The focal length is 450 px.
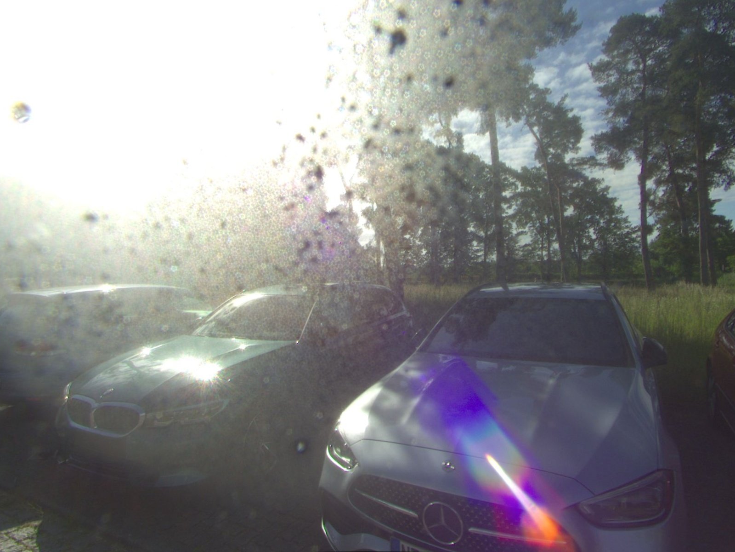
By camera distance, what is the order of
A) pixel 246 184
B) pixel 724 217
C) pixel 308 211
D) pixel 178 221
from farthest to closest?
1. pixel 724 217
2. pixel 178 221
3. pixel 308 211
4. pixel 246 184

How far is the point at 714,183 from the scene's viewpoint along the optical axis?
3993 centimetres

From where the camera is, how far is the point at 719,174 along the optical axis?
3992 centimetres

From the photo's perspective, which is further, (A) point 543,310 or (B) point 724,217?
(B) point 724,217

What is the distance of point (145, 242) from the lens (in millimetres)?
28413

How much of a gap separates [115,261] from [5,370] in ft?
199

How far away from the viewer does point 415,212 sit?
43.1 ft

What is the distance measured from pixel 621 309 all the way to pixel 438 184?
8.51 m

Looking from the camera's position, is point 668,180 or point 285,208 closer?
point 285,208

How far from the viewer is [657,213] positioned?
152 feet

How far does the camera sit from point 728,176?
39214 mm

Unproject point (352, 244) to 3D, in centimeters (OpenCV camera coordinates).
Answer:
(-32, -66, 972)

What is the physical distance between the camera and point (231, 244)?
26015 mm

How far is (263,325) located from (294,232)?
1978 cm

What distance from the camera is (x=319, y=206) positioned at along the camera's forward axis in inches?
923

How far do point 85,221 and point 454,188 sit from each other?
18.6 meters

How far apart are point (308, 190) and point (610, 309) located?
69.3 ft

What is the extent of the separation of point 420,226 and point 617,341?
1035 centimetres

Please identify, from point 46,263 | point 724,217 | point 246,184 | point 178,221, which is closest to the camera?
point 246,184

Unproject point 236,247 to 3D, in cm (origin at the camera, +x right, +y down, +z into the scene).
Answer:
(-738, -154, 2545)

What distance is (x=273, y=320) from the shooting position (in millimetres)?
5904

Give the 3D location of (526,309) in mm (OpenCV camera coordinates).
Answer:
(1226, 250, 3474)

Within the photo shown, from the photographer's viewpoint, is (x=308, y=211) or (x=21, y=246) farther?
(x=21, y=246)
